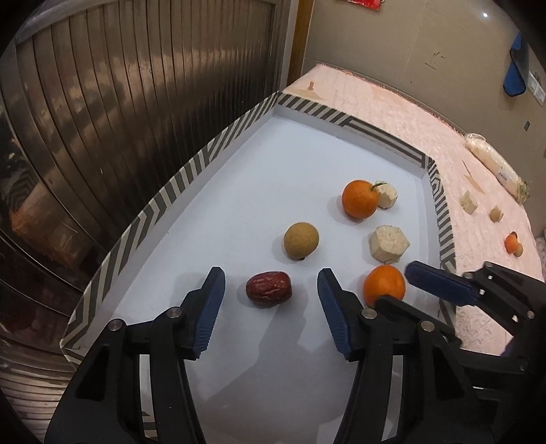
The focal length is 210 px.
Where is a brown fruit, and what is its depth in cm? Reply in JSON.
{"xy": [270, 287], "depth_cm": 11.7}
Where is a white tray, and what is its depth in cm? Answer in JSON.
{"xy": [272, 378], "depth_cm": 10.1}
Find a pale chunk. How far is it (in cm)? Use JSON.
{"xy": [389, 242], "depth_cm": 14.3}
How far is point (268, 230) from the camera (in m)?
0.16
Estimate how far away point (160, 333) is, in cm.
6.3
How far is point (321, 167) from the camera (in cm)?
20.5
